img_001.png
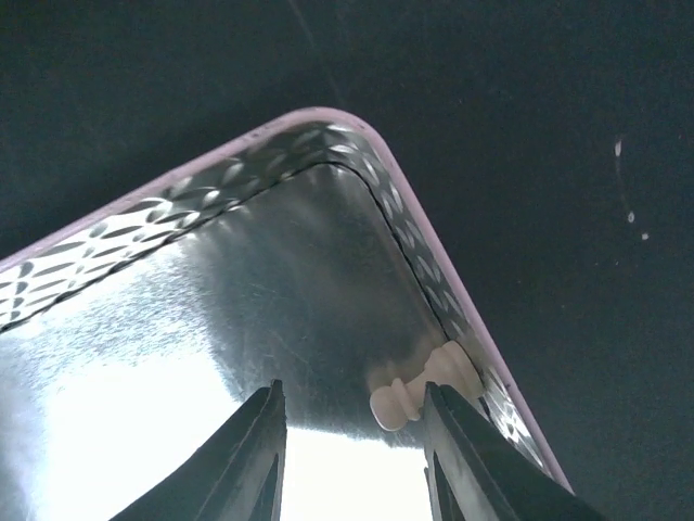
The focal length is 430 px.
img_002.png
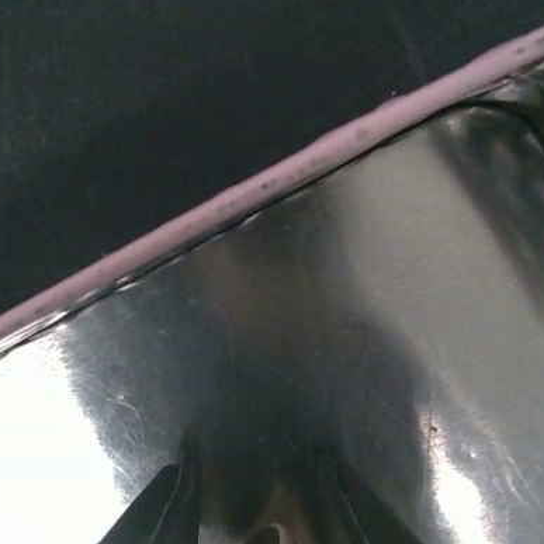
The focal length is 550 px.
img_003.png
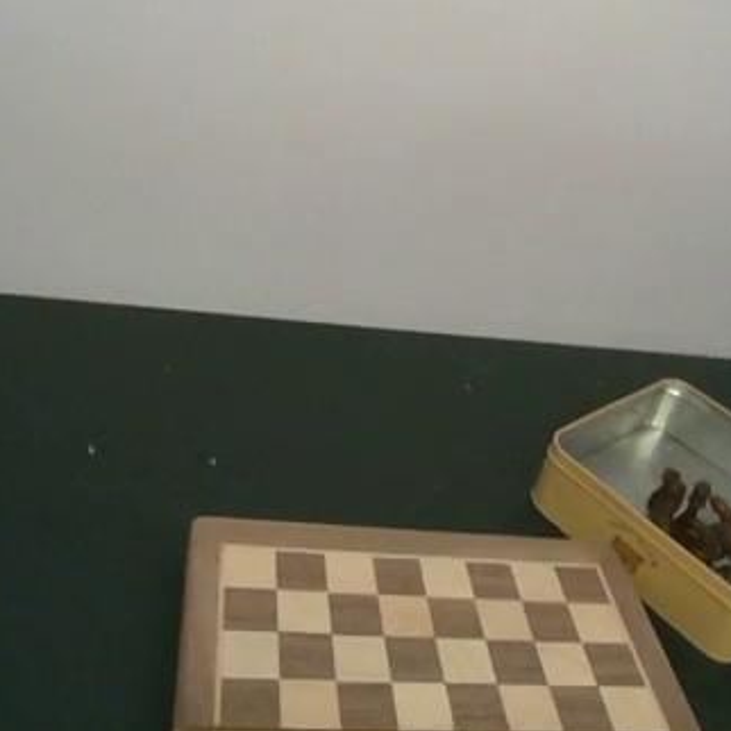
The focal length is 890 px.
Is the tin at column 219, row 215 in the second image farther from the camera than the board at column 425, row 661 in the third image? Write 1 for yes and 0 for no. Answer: 0
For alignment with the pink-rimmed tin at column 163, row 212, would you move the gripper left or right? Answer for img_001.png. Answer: left
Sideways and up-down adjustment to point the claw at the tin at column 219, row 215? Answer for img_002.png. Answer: left 1 centimeter, then up 4 centimeters
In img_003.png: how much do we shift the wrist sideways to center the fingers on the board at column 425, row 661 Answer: right 2 centimeters
